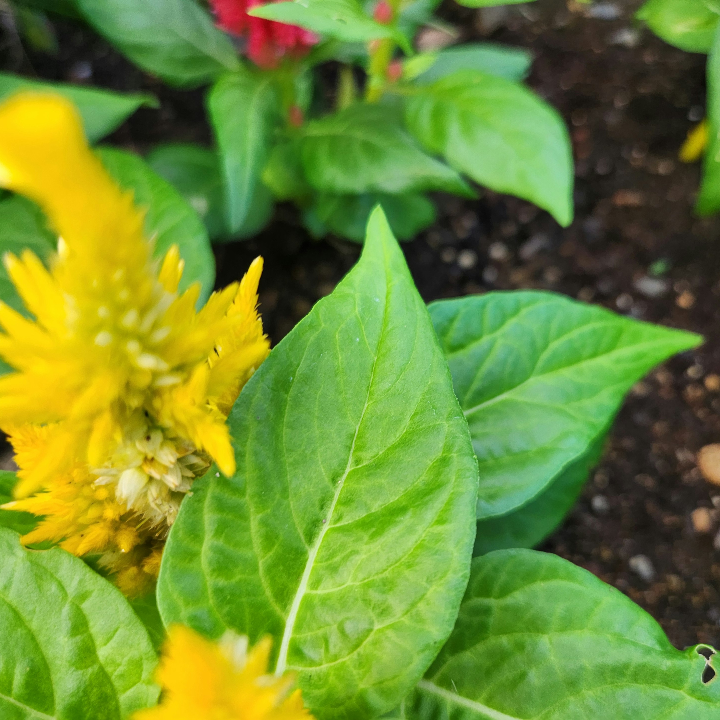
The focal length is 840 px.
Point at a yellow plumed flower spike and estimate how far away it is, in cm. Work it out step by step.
Position in the image: (103, 349)
Edges: (50, 96), (149, 584)
Apparent size = sqrt((149 - 50)**2 + (584 - 96)**2) = 498 px
Real size ~ 6.7 cm
Depth = focal length * real size / apparent size = 840 * 6.7 / 498 = 11.3 cm
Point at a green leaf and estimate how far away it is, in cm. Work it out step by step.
Position in the image: (540, 382)
Edges: (473, 442), (617, 315)
Apparent size = sqrt((617 - 473)**2 + (442 - 315)**2) = 192 px
Real size ~ 4.2 cm
Depth = focal length * real size / apparent size = 840 * 4.2 / 192 = 18.4 cm
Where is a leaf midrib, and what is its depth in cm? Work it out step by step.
Position in the image: (330, 510)
Edges: (275, 674), (388, 274)
Apparent size = sqrt((388 - 275)**2 + (674 - 274)**2) = 416 px
Real size ~ 7.0 cm
Depth = focal length * real size / apparent size = 840 * 7.0 / 416 = 14.1 cm
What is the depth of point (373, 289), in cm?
13.7
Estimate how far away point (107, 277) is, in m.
0.104
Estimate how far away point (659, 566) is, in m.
0.235
